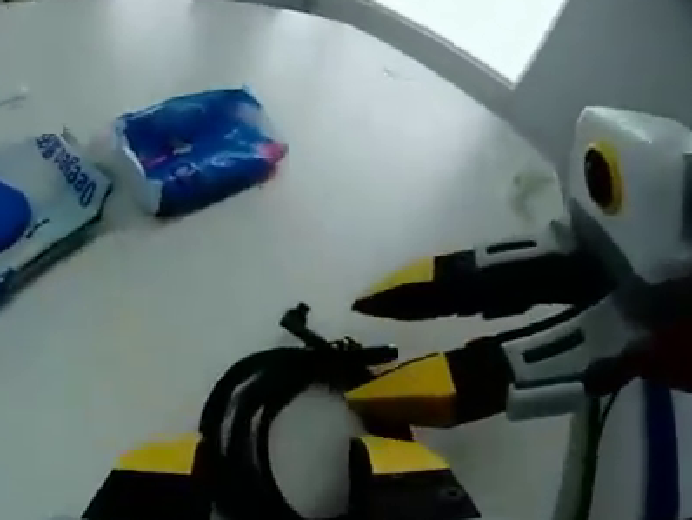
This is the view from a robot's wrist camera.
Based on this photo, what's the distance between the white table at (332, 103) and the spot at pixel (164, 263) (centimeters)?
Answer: 30.6 cm
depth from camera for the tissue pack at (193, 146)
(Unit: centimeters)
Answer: 23.3 cm
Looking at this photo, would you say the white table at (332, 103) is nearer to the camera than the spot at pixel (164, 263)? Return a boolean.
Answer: False
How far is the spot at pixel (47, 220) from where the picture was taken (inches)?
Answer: 6.2 in
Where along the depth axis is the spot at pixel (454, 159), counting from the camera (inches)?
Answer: 18.5 in
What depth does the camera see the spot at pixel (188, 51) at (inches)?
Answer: 15.0 in
